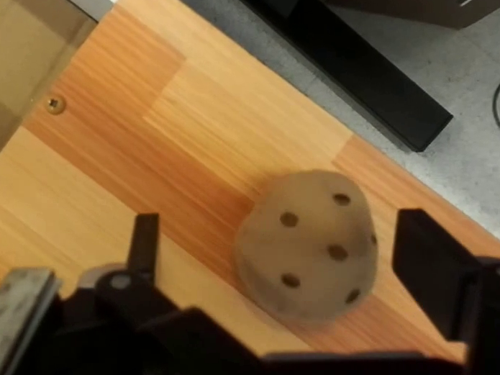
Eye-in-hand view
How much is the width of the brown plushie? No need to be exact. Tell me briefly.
My estimate is 55 mm.
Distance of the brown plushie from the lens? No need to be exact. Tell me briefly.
Roughly 198 mm from the viewpoint.
